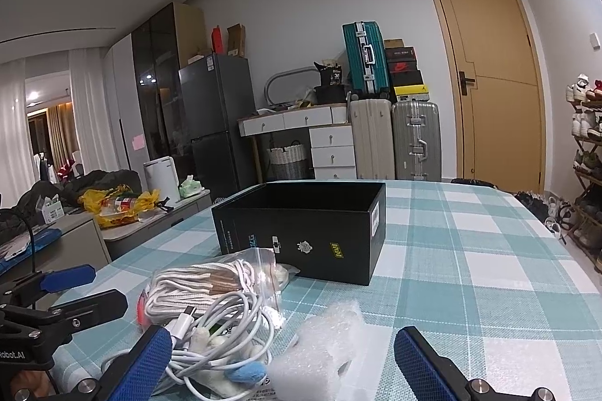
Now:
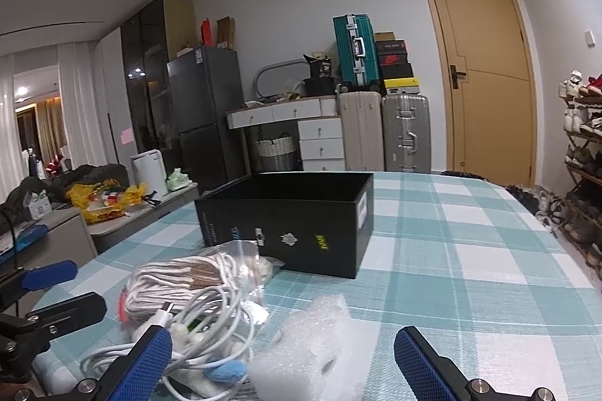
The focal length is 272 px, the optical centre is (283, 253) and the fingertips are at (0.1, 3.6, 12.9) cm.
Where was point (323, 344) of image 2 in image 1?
[339, 347]
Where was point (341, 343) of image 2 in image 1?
[356, 347]
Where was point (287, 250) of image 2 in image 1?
[303, 257]
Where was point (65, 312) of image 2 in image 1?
[87, 307]
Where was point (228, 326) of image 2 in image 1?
[249, 330]
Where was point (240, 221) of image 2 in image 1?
[255, 229]
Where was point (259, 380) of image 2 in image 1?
[278, 381]
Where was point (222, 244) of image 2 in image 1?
[240, 252]
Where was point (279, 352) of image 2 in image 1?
[297, 354]
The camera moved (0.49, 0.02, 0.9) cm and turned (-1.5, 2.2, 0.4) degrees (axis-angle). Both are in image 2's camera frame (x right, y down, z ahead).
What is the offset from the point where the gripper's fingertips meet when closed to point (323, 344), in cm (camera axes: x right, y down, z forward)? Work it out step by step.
Same point in image 1: (339, 347)
Lens distortion: small
Without the rotation = (339, 347) rotated by (1.5, -2.2, -0.4) degrees = (328, 338)
Disparity in y = 338 - 344 = -6 px, too small to triangulate
Depth by eye ~ 14.5 cm
Right of the camera ~ 2.2 cm
Down from the camera ~ 5.1 cm
From the fingertips = (right, down, depth) - fingertips = (2.2, 5.1, 14.5) - (0.1, 3.6, 12.9) = (2.1, 1.5, 1.6) cm
Is that point where the fingertips would close? maybe
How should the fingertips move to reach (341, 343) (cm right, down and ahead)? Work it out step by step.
Same point in image 1: (356, 347)
Lens distortion: small
Without the rotation = (356, 347) rotated by (1.5, -2.2, -0.4) degrees = (345, 338)
Disparity in y = 338 - 343 = -5 px, too small to triangulate
Depth by eye ~ 17.5 cm
Right of the camera ~ 4.0 cm
Down from the camera ~ 6.1 cm
From the fingertips = (right, down, depth) - fingertips = (4.0, 6.1, 17.5) - (0.1, 3.6, 12.9) = (3.9, 2.5, 4.6) cm
Is that point where the fingertips would close? no
